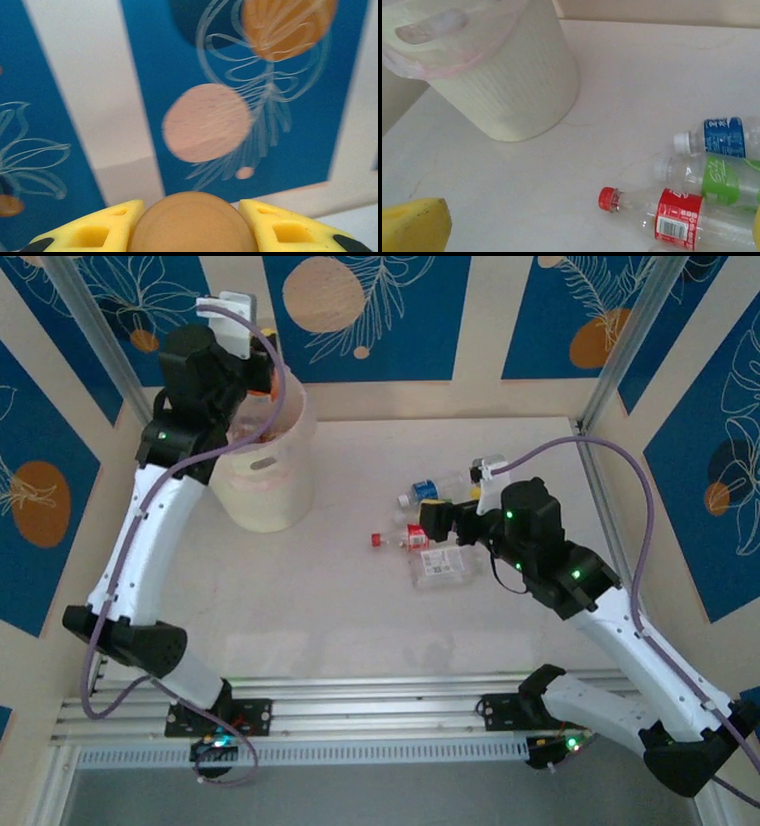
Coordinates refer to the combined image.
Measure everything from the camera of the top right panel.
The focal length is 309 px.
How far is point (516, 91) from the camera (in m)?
0.463
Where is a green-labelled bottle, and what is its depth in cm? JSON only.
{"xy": [724, 179], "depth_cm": 35.6}
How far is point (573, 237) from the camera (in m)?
0.419
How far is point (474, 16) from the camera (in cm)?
35.5
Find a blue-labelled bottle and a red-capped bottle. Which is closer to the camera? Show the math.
Blue-labelled bottle: at (739, 138), depth: about 38.0 cm
Red-capped bottle: at (669, 214), depth: about 34.4 cm
Comparison: 34.4 < 38.0
Closer: red-capped bottle
